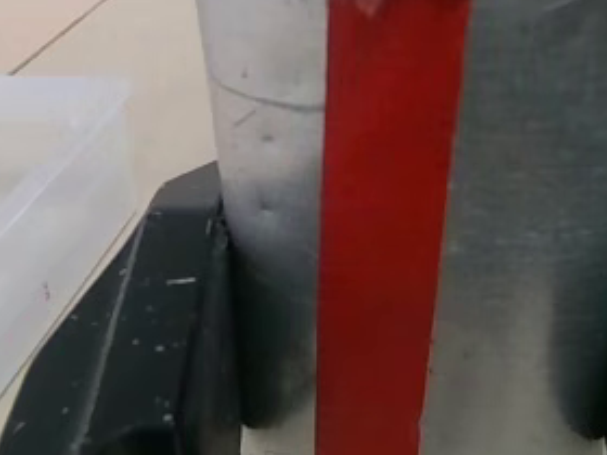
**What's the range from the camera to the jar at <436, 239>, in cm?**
6.4 cm

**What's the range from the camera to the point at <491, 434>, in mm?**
77 mm

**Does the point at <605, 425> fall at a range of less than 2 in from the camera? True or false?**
false

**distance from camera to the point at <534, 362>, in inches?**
2.9 in

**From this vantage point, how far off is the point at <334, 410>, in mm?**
75 mm

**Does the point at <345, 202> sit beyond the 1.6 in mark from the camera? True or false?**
true

